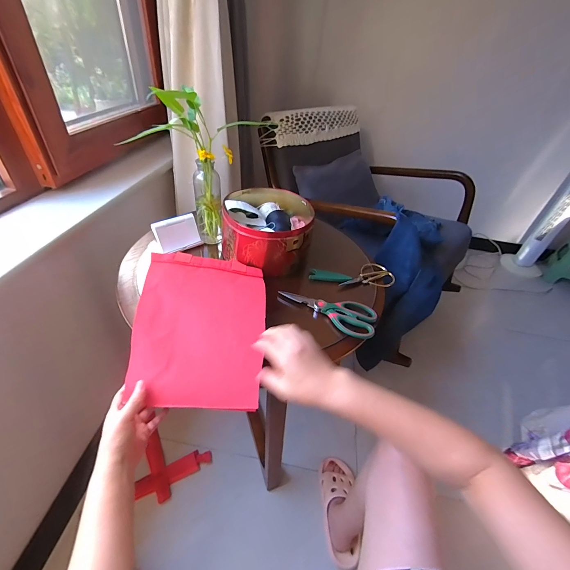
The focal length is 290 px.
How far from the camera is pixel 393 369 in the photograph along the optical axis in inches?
49.86

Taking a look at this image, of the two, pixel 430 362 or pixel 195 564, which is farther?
pixel 430 362

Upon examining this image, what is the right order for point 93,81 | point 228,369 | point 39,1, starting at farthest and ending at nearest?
point 93,81 → point 39,1 → point 228,369

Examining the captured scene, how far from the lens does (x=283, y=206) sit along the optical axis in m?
0.765

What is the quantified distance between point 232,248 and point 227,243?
0.018 m

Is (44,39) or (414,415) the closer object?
(414,415)

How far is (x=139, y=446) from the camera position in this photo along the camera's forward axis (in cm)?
40.2

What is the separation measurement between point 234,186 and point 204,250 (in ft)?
1.117

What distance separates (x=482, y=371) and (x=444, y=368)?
15.3 cm

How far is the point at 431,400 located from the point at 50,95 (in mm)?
1569

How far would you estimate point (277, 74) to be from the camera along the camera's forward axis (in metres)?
1.623

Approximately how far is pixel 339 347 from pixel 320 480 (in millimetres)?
551

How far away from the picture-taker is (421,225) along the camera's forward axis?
0.975 meters

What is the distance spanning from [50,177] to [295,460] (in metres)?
0.994

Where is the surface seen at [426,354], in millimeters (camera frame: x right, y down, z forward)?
(631, 309, 1277)

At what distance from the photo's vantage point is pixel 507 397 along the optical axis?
118.3cm

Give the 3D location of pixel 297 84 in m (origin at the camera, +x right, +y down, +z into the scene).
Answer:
(0.074, -1.154, 1.651)

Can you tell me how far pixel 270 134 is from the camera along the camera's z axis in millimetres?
1049

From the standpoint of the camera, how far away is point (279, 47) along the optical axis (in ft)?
5.039

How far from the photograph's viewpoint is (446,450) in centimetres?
32.3

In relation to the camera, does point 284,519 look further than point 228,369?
Yes

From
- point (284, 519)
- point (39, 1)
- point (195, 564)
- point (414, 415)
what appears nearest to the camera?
point (414, 415)

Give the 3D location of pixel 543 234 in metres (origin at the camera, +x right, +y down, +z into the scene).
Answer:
(1.597, -0.312, 1.771)
